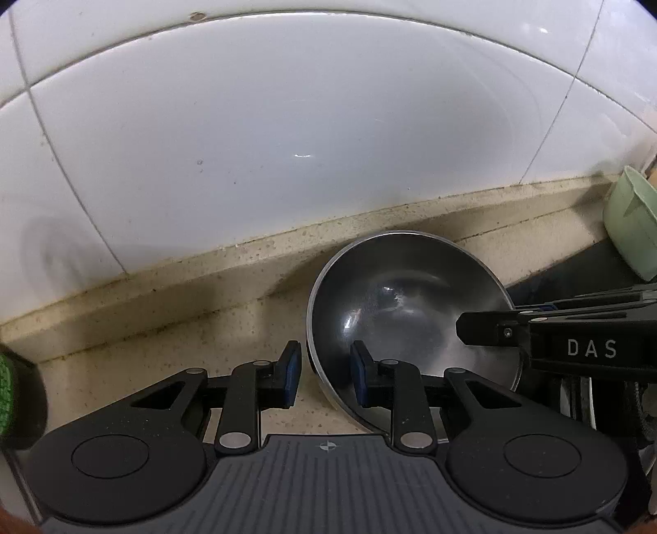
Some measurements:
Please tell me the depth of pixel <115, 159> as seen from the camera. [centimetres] I'd estimate 9.8 cm.
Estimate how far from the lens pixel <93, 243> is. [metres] I'd say 0.125 m.
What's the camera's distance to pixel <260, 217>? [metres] About 0.163 m.
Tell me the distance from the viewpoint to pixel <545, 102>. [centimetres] Maybe 15.5 cm.
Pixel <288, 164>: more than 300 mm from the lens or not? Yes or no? No.
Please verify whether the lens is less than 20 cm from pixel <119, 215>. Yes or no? Yes.
